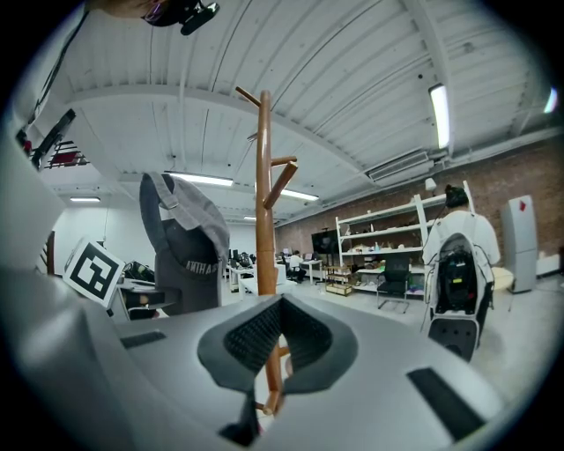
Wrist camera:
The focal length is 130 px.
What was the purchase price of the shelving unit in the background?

That cannot be determined from the photo.

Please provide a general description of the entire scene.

The photo shows a spacious indoor workspace with a pale ribbed ceiling, bright strip lights and a brick wall. A wooden rack with pegs stands in front of the gripper, with a bag-like fabric item hanging at its left. Shelving, chairs and desks are visible in the background, and a person wearing a device on the back stands at the right.

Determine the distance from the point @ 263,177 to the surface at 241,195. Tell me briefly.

They're about 3.69 metres apart.

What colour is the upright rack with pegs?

Brown.

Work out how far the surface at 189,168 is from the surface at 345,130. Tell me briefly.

Best guess: 2.83 metres.

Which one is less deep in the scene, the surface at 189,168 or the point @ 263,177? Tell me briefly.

The point @ 263,177 sits closer.

